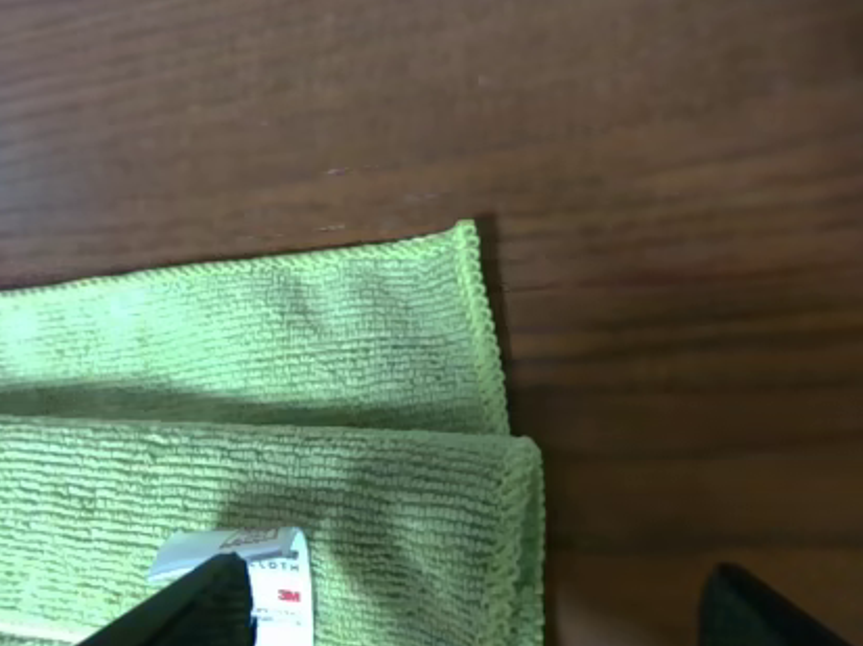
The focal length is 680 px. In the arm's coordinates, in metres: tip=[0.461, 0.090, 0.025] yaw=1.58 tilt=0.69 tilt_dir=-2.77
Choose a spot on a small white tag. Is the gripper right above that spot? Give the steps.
Small white tag: at (272, 548)
Spot straight below the gripper: (501, 599)
Gap right in the image: about -0.036 m
Gap up in the image: about 0.007 m
Image right, in the arm's axes = (cos(yaw), sin(yaw)) = (cos(1.58), sin(1.58)) = (-0.009, 1.000)
Image up, in the arm's axes = (-sin(yaw), cos(yaw)) = (-1.000, -0.009)
Move = gap right * image right + gap up * image up = -0.036 * (-0.009, 1.000) + 0.007 * (-1.000, -0.009) = (-0.007, -0.036) m
Target = tip + move = (0.461, 0.090) + (-0.007, -0.036) = (0.454, 0.054) m
Distance to move = sqrt((-0.007)^2 + (-0.036)^2) = 0.037 m
Lined up (within 0.02 m)? 0.037 >= 0.02, so no
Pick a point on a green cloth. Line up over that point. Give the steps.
Green cloth: at (53, 423)
Spot straight below the gripper: (501, 599)
Gap right in the image: about -0.096 m
Gap up in the image: about 0.032 m
Image right, in the arm's axes = (cos(yaw), sin(yaw)) = (cos(1.58), sin(1.58)) = (-0.009, 1.000)
Image up, in the arm's axes = (-sin(yaw), cos(yaw)) = (-1.000, -0.009)
Move = gap right * image right + gap up * image up = -0.096 * (-0.009, 1.000) + 0.032 * (-1.000, -0.009) = (-0.031, -0.096) m
Target = tip + move = (0.461, 0.090) + (-0.031, -0.096) = (0.430, -0.006) m
Distance to move = sqrt((-0.031)^2 + (-0.096)^2) = 0.101 m
Lined up to begin with (within 0.02 m)? 0.101 >= 0.02, so no
